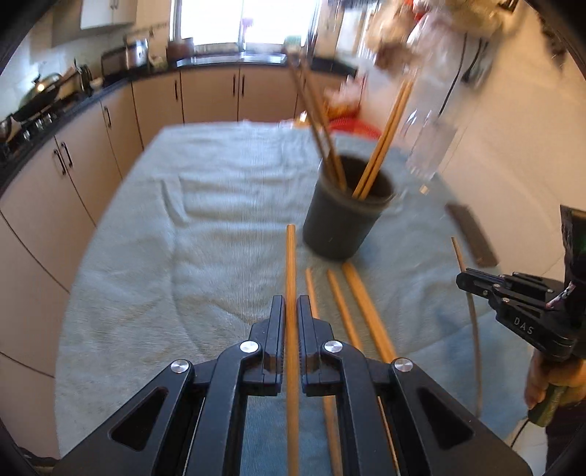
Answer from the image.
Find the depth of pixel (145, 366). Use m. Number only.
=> 0.153
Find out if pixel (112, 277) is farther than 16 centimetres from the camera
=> yes
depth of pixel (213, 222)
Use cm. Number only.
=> 27.3
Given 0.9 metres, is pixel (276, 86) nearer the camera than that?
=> no
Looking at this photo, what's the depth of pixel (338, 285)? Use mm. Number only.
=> 245
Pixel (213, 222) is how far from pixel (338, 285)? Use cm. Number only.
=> 17.1
